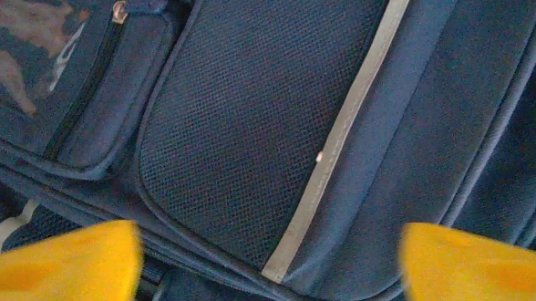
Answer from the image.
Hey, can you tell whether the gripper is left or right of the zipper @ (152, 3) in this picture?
right
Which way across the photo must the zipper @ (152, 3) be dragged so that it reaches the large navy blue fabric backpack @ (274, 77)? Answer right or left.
right
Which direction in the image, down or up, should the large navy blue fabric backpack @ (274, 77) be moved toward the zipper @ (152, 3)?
up
